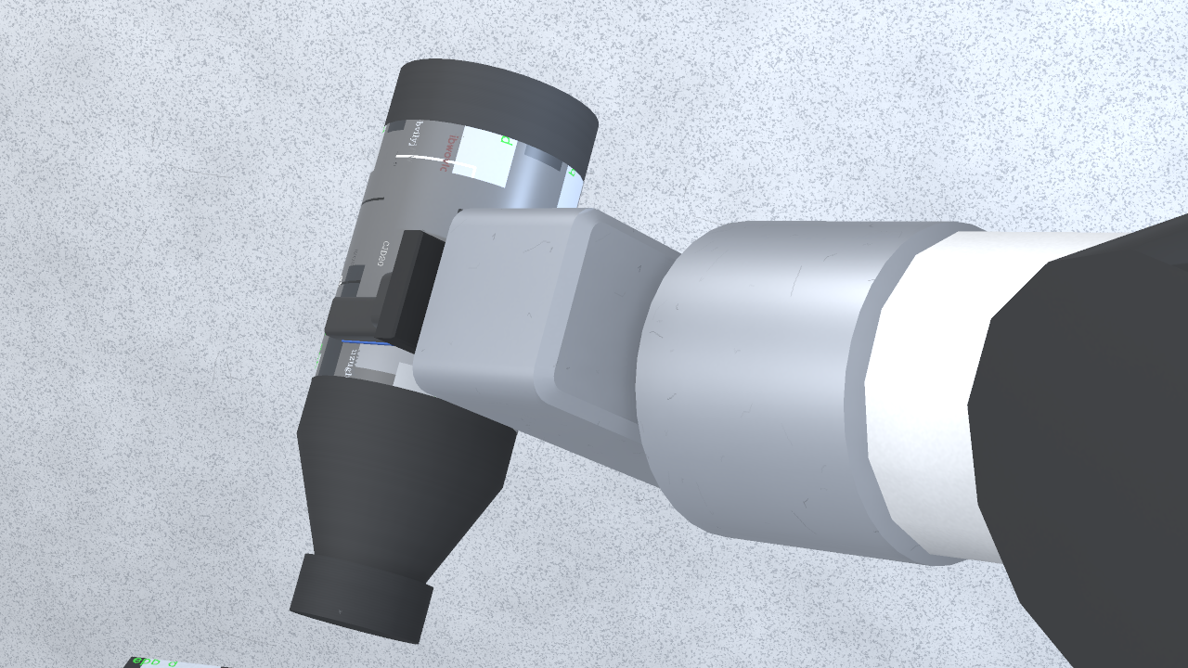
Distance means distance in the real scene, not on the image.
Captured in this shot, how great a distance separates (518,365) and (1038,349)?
0.349ft

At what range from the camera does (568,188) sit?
49.5 cm

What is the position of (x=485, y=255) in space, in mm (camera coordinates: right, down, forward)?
(-21, -15, 416)

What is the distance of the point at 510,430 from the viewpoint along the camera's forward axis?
487mm

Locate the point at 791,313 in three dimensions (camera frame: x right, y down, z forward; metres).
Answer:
(0.035, -0.004, 0.385)

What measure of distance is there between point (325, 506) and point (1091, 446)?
0.203 metres

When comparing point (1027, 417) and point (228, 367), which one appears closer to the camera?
point (1027, 417)

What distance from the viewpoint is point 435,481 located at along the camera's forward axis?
1.552 feet

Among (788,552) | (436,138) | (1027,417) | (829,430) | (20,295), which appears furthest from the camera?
(20,295)

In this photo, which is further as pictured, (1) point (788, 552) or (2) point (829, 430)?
(1) point (788, 552)

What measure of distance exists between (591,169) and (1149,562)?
699 millimetres

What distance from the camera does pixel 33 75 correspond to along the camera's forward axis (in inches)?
42.71

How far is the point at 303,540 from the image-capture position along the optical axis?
1.154m

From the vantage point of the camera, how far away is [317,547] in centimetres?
48.3

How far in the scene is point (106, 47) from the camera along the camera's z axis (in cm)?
106.5

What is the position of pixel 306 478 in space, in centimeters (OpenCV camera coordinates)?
(-6.4, 3.2, 48.4)

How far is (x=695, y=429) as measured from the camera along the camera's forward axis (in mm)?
398

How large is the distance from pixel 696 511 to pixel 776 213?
0.588 m

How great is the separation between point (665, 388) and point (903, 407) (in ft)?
0.175

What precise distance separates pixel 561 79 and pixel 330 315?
533 mm

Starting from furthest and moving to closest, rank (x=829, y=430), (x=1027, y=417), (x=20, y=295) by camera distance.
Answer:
(x=20, y=295) → (x=829, y=430) → (x=1027, y=417)

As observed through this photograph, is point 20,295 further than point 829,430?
Yes

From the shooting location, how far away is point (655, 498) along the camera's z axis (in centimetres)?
107.4
